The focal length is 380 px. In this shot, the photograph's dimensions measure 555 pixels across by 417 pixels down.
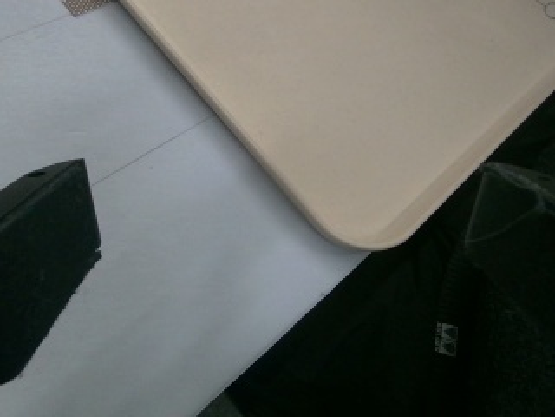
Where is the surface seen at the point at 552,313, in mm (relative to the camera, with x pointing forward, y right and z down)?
(68, 48, 18)

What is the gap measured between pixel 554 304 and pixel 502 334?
18.1cm

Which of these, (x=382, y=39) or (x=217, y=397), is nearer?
(x=217, y=397)

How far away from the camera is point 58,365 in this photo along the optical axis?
13.8 centimetres

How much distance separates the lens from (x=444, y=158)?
22.6 centimetres

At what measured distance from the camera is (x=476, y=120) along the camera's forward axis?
9.63 inches

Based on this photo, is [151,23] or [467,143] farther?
[467,143]

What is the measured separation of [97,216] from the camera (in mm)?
162

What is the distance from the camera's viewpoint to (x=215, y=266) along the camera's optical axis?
169mm

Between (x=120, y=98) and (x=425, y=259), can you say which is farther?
(x=425, y=259)

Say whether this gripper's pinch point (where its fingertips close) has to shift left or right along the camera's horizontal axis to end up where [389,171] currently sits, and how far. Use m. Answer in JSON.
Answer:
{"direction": "right", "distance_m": 0.063}

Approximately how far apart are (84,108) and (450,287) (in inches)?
9.63

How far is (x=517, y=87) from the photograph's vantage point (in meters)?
0.267

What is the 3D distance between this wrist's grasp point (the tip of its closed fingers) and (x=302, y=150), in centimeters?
9.8

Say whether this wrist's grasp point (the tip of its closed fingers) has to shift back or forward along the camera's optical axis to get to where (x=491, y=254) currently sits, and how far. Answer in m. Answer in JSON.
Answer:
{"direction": "back", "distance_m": 0.030}

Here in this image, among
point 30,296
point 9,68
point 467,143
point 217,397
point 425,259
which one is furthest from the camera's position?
point 425,259

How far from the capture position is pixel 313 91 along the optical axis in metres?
0.217

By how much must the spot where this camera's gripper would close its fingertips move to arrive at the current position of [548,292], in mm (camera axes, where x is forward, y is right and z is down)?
(-40, 49, 19)

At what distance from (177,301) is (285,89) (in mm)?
128

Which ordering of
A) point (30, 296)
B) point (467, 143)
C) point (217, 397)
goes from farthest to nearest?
point (467, 143), point (217, 397), point (30, 296)

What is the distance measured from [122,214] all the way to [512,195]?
147mm

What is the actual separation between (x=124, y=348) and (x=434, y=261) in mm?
211

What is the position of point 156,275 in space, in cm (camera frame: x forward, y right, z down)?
(16.0, -5.2, 2.9)

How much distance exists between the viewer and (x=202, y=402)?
14.8cm

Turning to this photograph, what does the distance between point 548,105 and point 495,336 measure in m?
0.179

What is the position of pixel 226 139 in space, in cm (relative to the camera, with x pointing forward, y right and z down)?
(19.5, -2.7, -3.6)

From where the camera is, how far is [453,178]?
0.710 feet
